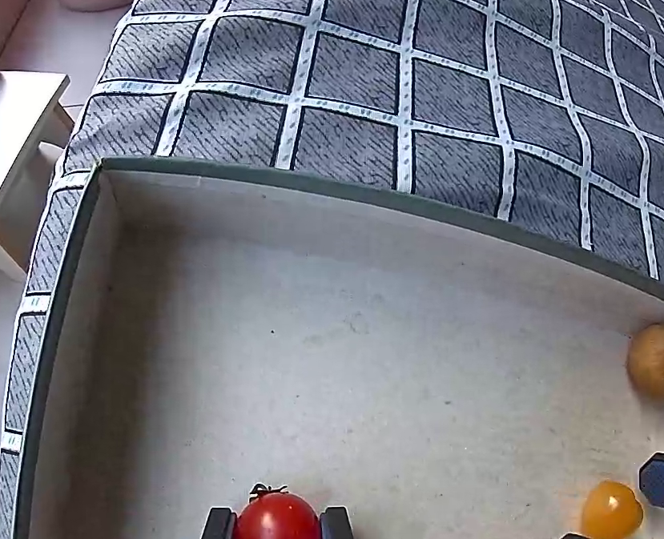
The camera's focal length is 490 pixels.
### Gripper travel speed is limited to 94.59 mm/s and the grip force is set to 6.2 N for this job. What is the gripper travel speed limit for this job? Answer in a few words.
94.59 mm/s

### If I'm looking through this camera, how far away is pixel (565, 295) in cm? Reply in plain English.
Pixel (565, 295) sits 14.9 centimetres from the camera.

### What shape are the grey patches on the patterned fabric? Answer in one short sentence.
They are roughly square.

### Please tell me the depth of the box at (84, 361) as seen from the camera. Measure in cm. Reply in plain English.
The distance from the camera to the box at (84, 361) is 11.2 centimetres.

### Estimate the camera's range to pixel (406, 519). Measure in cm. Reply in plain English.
Relative to the camera, pixel (406, 519) sits at a depth of 12.3 centimetres.

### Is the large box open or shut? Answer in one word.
Open

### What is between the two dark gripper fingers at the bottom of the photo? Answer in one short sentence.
A shiny red tomato is between the gripper fingers.

